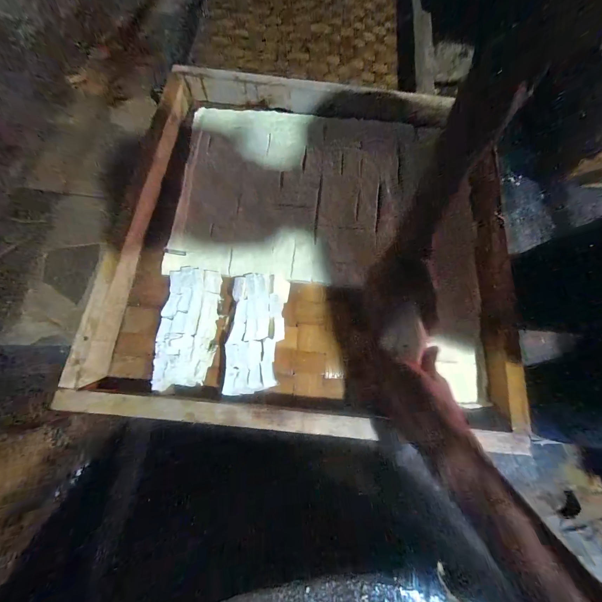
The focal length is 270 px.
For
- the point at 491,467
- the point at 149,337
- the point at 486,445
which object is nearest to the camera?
the point at 491,467

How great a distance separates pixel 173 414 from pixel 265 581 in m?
0.266

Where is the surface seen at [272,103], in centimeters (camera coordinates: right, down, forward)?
(-5.6, -39.3, 53.6)

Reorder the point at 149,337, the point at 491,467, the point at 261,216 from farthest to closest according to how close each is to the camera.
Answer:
1. the point at 261,216
2. the point at 149,337
3. the point at 491,467

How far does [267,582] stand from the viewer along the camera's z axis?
1.204 feet

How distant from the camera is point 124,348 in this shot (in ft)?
1.309

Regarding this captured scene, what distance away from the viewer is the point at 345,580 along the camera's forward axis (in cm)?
36.9

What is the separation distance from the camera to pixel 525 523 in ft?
0.706

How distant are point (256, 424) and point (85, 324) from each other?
26.9 cm

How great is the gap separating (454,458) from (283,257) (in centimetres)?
33.9

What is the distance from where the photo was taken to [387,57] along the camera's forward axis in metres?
0.716

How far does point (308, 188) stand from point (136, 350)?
385mm

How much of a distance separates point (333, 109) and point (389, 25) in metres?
0.470

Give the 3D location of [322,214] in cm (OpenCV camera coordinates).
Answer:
(3.7, -14.9, 46.5)

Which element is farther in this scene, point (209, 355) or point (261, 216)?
point (261, 216)

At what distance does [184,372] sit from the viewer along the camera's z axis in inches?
14.51

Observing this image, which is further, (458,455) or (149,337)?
(149,337)

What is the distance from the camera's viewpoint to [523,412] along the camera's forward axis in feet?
1.209

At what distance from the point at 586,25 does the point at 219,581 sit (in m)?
0.966

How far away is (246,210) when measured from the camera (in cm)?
46.8

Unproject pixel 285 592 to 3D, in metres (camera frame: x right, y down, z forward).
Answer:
(-0.021, 0.387, 0.360)

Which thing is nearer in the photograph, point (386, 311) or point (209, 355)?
point (209, 355)

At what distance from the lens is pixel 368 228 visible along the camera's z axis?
463 mm
